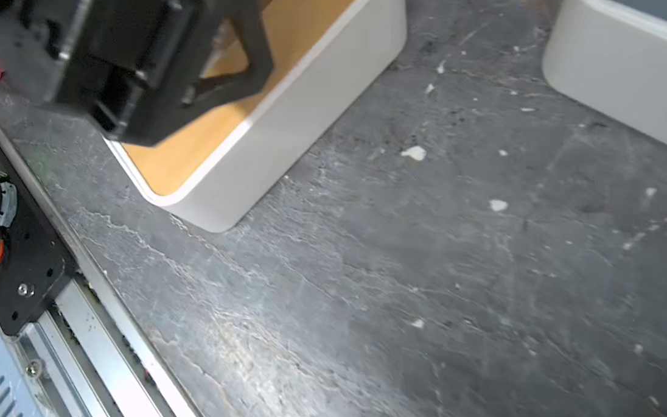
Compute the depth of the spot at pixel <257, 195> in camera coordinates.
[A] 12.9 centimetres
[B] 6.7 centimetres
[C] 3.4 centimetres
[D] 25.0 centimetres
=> D
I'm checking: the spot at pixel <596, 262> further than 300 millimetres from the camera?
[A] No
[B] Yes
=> A
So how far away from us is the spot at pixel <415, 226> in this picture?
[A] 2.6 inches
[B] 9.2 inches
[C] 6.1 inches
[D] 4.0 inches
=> B
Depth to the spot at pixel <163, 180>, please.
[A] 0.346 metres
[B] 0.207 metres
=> B
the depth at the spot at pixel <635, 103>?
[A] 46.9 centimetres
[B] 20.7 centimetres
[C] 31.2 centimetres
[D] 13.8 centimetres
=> B
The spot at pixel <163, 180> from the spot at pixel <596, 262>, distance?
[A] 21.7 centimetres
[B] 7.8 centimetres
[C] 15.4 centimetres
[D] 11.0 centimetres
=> A
